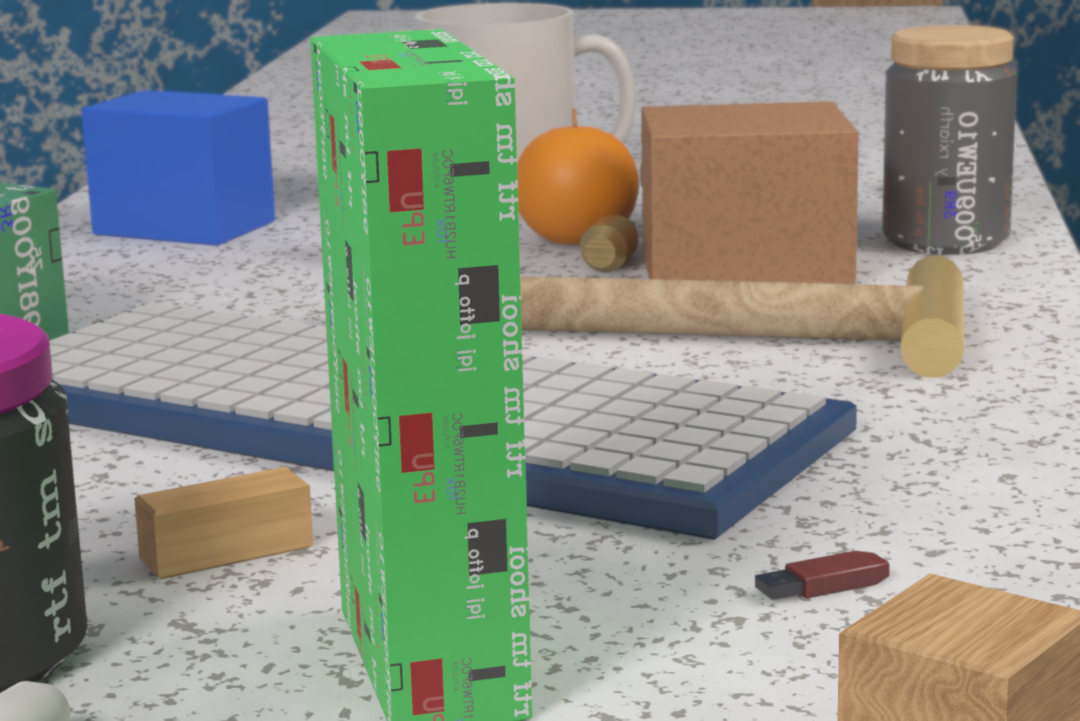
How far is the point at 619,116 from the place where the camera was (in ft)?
4.134

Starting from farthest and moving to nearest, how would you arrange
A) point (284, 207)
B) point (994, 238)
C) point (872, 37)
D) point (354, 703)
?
point (872, 37)
point (284, 207)
point (994, 238)
point (354, 703)

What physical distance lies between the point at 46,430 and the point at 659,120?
0.511 metres

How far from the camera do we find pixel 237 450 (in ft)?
2.787

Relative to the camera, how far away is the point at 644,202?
111.9 centimetres

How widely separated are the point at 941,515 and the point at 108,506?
30.5cm

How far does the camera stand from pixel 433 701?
61.3cm

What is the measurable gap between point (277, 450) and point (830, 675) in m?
0.277

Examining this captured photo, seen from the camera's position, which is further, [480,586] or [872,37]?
[872,37]

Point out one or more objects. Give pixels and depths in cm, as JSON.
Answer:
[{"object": "box", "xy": [750, 192], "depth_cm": 105.2}, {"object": "jar", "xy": [949, 139], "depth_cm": 110.6}]

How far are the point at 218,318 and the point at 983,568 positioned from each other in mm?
403

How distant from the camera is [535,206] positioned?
1.146 m

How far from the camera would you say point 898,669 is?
55.3 centimetres

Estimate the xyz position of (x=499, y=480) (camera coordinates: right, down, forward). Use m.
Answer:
(-0.011, 0.033, 0.599)

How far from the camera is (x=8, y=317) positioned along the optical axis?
0.672 meters

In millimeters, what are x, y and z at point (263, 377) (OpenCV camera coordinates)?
(-115, 7, 895)

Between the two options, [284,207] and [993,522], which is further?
[284,207]

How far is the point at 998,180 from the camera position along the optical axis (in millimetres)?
1120
